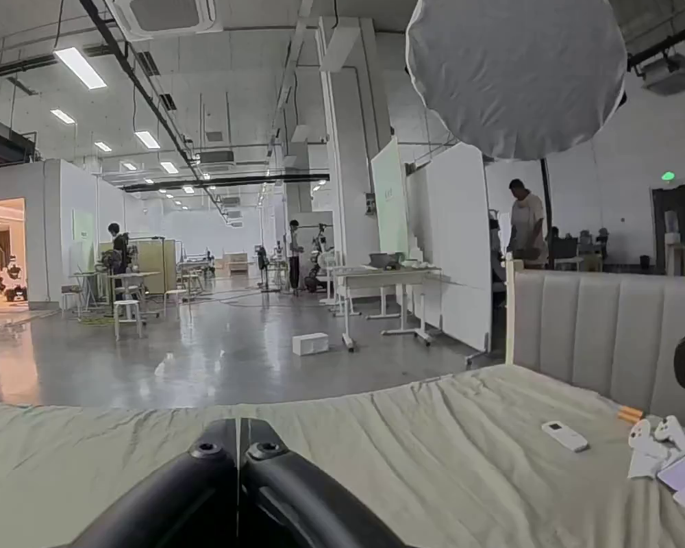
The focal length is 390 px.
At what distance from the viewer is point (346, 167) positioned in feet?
21.264

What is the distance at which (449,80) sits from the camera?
134.1 cm

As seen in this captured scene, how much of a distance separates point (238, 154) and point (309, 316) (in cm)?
460.7

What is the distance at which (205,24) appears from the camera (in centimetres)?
313.7

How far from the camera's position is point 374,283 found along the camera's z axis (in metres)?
3.736

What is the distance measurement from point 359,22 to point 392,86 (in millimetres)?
1434

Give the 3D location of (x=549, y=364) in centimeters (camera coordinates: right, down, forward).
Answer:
(72.0, 30.5, 122.4)

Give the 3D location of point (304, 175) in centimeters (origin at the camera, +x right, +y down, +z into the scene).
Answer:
(-76.4, -208.5, 811.1)

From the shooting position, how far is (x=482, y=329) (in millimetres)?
3135

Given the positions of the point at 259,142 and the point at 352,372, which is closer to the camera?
the point at 352,372

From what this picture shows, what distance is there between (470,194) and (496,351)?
132.9cm

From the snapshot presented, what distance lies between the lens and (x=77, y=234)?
6.295 metres

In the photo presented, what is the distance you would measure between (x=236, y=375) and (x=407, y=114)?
6.317m

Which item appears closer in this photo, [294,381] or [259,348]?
[294,381]

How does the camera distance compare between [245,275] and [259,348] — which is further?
[245,275]

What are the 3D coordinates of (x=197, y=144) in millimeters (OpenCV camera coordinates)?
(-3241, -3018, 8187)

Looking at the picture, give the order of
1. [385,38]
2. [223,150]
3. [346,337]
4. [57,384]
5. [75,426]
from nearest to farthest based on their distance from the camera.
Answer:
[75,426], [57,384], [346,337], [385,38], [223,150]

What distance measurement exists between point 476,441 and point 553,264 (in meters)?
1.147

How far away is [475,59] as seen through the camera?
1244 mm

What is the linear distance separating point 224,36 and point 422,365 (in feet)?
21.642

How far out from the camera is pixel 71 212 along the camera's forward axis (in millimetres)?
6131

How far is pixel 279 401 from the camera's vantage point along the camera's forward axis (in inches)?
97.08

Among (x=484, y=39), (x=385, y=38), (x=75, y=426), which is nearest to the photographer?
(x=75, y=426)
